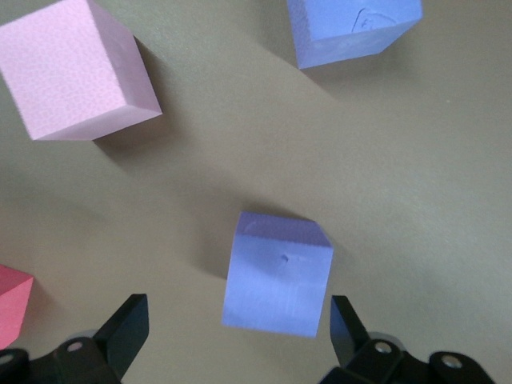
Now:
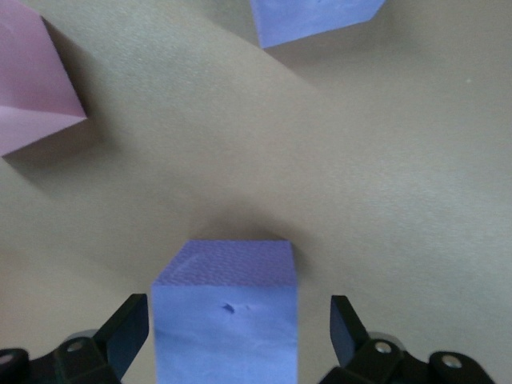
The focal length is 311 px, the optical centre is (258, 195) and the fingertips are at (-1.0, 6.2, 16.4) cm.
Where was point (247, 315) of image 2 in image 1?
[296, 263]
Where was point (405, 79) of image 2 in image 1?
[402, 97]
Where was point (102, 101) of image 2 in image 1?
[174, 101]
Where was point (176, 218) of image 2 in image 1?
[227, 197]
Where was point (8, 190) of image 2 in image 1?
[94, 166]
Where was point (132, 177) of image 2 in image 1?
[195, 161]
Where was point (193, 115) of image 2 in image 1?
[244, 116]
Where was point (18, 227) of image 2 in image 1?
[100, 195]
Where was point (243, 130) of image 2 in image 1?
[281, 129]
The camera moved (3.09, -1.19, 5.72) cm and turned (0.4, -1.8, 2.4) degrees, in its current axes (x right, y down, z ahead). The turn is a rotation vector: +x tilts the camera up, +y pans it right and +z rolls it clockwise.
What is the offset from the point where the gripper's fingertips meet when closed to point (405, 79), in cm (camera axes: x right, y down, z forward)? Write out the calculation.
In image 1: (402, 97)
Lens distortion: small
With the camera's turn undone = (402, 97) rotated by (-0.4, 1.8, -2.4) degrees = (409, 92)
Disparity in y = 92 - 79 = 13 px
Pixels from centre = 92 - 195 = -103 px
Depth = (focal length * move down - pixels from centre * move ahead) / disparity = (311 * (-1.19) - (-103) * 5.72) / 13 = (-370.09 - (-589.16)) / 13 = 219.07 / 13 = 16.9 cm
Right of the camera = (x - centre x) * depth / focal length = (405 - 258) * 16.9 / 311 = 8.0 cm
Down from the camera = (y - centre y) * depth / focal length = (79 - 195) * 16.9 / 311 = -6.3 cm
From the fingertips = (right, down, depth) - fingertips = (8.0, -6.3, 16.9) - (-1.0, 6.2, 16.4) = (9.0, -12.5, 0.5) cm
Between the fingers? no
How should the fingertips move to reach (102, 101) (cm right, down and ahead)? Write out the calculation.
In image 1: (174, 101)
Lens distortion: small
With the camera's turn undone = (174, 101) rotated by (-0.4, 1.8, -2.4) degrees = (181, 107)
Disparity in x = 181 - 102 = 79 px
Pixels from centre = 181 - 258 = -77 px
Depth = (focal length * move right - pixels from centre * move ahead) / disparity = (311 * 3.09 - (-77) * 5.72) / 79 = (960.99 - (-440.44)) / 79 = 1401.43 / 79 = 17.7 cm
Right of the camera = (x - centre x) * depth / focal length = (102 - 258) * 17.7 / 311 = -8.9 cm
Down from the camera = (y - centre y) * depth / focal length = (101 - 195) * 17.7 / 311 = -5.3 cm
From the fingertips = (right, down, depth) - fingertips = (-8.9, -5.3, 17.7) - (-1.0, 6.2, 16.4) = (-7.9, -11.5, 1.3) cm
Between the fingers? no
